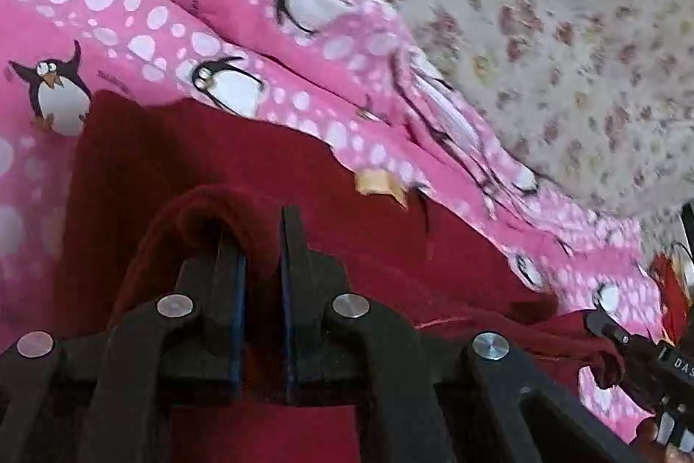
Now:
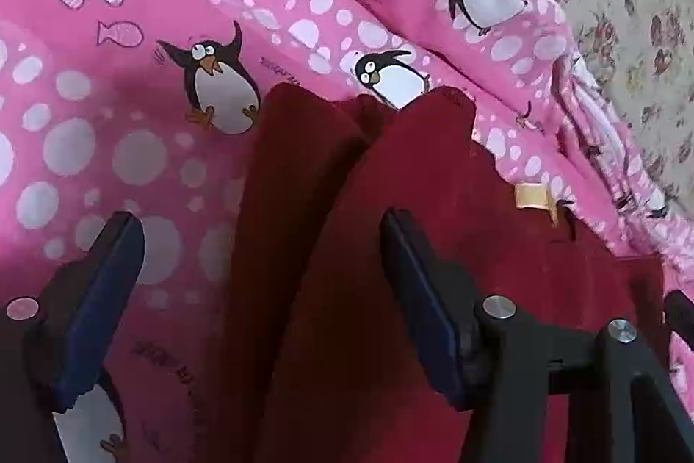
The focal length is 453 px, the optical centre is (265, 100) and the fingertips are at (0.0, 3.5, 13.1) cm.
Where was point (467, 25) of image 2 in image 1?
[295, 29]
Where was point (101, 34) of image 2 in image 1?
out of view
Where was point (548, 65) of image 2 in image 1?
[383, 60]
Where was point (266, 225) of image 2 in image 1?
[91, 211]
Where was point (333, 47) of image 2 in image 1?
[169, 57]
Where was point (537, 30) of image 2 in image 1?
[367, 28]
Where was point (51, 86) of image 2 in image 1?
out of view
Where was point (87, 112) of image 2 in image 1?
out of view
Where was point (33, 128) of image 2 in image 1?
out of view
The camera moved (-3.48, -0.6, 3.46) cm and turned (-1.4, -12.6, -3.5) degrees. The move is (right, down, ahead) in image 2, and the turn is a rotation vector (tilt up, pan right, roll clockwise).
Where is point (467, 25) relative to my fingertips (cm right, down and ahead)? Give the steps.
Match in image 1: (295, 29)
Lens distortion: too large to triangulate
Estimated depth ≈ 25.4 cm
Right of the camera ≈ 12.3 cm
Down from the camera ≈ -4.6 cm
From the fingertips = (right, down, depth) - fingertips = (12.3, -4.6, 25.4) - (0.0, 3.5, 13.1) = (12.3, -8.1, 12.3) cm
Between the fingers? no
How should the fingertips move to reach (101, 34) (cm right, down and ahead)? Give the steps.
Match in image 1: out of view, so can't triangulate
Estimated depth ≈ 17.5 cm
Right of the camera ≈ -6.7 cm
Down from the camera ≈ -2.7 cm
From the fingertips = (right, down, depth) - fingertips = (-6.7, -2.7, 17.5) - (0.0, 3.5, 13.1) = (-6.7, -6.2, 4.4) cm
Between the fingers? no
